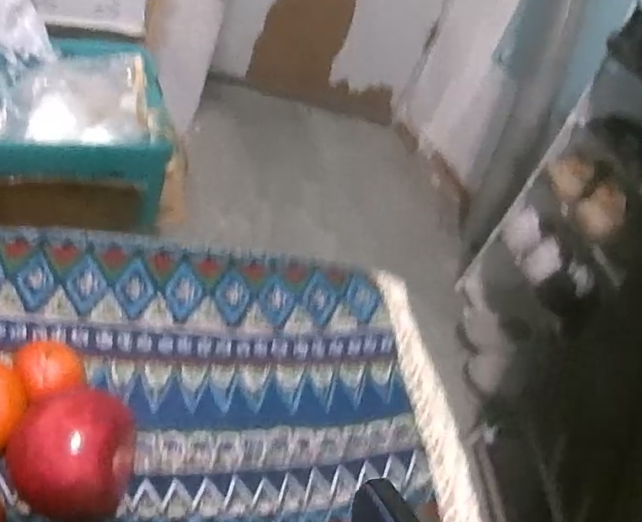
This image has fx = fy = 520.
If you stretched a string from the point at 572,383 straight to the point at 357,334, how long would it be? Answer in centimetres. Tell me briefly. The point at 572,383 and the point at 357,334 are 53.1cm apart.
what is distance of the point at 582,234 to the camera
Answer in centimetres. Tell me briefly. Looking through the camera, the point at 582,234 is about 96.7cm away.
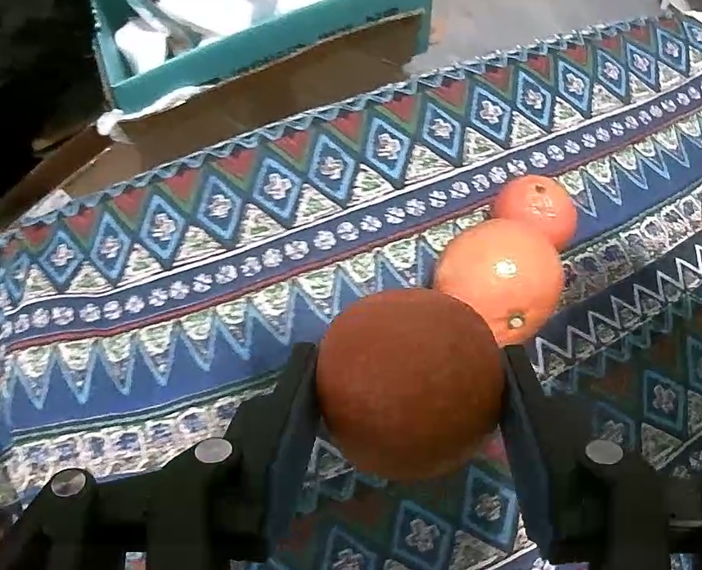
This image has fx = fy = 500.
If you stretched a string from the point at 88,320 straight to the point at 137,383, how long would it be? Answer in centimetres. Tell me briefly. The point at 88,320 and the point at 137,383 are 4.7cm apart.
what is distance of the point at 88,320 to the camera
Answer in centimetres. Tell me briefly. Looking through the camera, the point at 88,320 is about 25.5cm away.
